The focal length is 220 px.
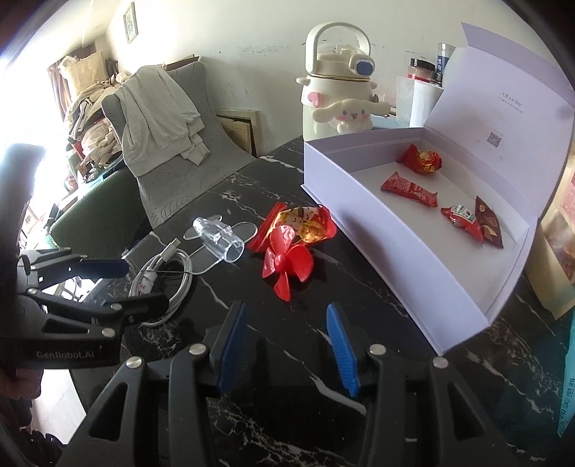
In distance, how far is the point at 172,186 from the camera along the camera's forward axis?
697mm

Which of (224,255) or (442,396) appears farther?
(224,255)

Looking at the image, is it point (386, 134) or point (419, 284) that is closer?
point (419, 284)

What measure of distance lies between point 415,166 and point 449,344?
236mm

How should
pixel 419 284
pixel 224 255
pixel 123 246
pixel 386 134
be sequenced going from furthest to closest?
pixel 123 246, pixel 386 134, pixel 224 255, pixel 419 284

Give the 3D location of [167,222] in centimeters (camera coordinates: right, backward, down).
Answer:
(-14.0, -23.4, -3.1)

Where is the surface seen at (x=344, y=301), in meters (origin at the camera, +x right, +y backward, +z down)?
(0.045, -0.162, 0.040)

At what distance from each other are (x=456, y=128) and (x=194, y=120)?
0.827 metres

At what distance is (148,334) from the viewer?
149mm

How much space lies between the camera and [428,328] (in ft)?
0.433

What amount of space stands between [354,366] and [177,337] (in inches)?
5.39

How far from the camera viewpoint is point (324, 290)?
0.169 meters

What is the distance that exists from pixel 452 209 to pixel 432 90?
223 millimetres

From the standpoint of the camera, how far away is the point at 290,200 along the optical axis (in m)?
0.238

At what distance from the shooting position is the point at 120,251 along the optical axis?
791 millimetres

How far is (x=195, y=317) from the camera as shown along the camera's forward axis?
0.159 meters

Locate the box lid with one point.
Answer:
(503,108)

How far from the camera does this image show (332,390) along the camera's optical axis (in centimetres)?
12.1
